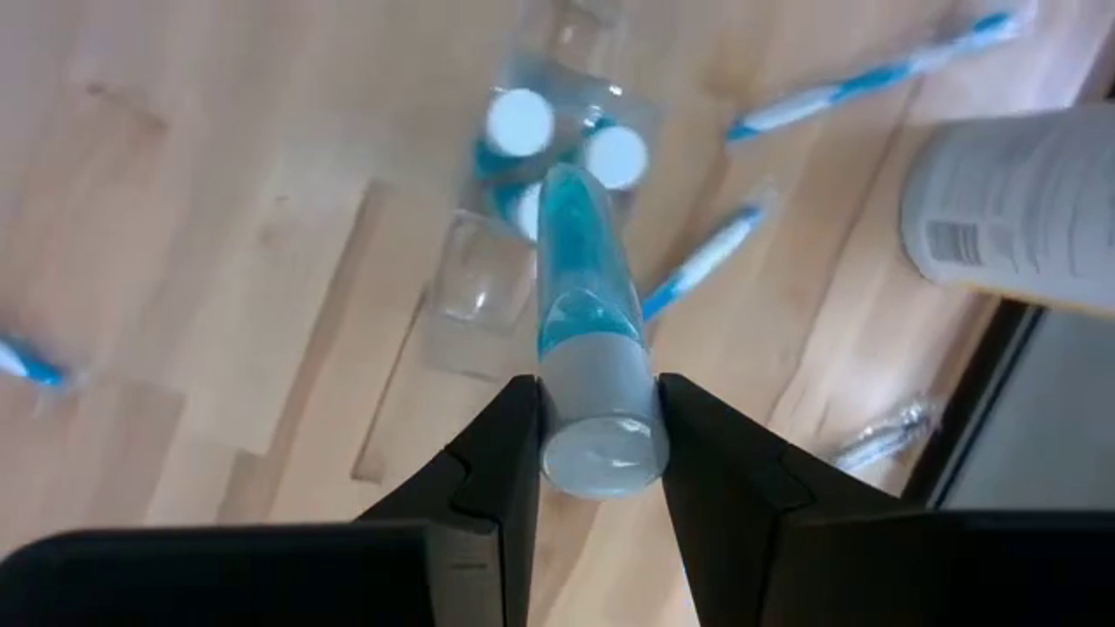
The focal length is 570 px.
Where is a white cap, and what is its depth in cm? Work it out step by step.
Pixel: (520, 112)
Opposite edges: (486, 122), (553, 122)
Apparent size = 553 - 486 = 67 px
Physical size ≈ 2.3 cm
Distance = focal length × physical size / apparent size = 570 × 2.3 / 67 = 19.6 cm
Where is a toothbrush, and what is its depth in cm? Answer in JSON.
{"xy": [997, 26], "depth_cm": 33.4}
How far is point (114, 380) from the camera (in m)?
0.270
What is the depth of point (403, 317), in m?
0.296
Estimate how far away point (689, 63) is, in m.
0.303
